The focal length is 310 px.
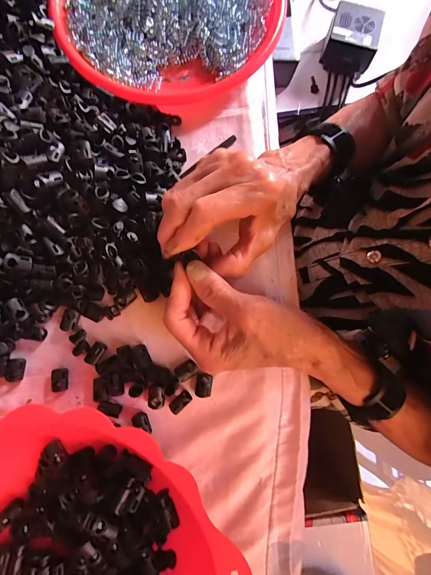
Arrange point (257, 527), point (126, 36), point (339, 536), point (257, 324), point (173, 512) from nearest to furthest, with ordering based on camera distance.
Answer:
point (257, 324) < point (173, 512) < point (257, 527) < point (126, 36) < point (339, 536)

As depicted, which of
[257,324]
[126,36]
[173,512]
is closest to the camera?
[257,324]

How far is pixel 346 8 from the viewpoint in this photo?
467 mm

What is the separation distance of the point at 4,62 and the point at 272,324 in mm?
331

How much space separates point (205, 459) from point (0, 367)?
0.631 ft

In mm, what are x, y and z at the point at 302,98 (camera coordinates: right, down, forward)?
(138, -301, 496)

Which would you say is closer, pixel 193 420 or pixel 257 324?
pixel 257 324

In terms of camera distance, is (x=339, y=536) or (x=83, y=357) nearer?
(x=83, y=357)

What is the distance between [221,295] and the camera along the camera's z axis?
0.218 metres

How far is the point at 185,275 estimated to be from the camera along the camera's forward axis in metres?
0.230

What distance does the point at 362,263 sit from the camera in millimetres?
317

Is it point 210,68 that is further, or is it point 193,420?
point 210,68

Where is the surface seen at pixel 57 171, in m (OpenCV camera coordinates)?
(-0.127, -0.093, 0.248)

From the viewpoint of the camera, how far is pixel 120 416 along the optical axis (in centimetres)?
27.0

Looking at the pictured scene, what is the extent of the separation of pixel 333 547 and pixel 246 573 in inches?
19.12

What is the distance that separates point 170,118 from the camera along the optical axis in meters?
0.310

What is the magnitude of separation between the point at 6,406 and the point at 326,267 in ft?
1.150

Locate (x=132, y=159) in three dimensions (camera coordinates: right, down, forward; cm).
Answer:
(-7.3, -11.3, 27.3)

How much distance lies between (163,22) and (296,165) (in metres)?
0.196

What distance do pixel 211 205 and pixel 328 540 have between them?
0.643 metres

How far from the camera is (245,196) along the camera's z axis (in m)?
0.201

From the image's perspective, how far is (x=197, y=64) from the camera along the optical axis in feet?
1.049

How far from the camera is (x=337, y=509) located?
0.553 m
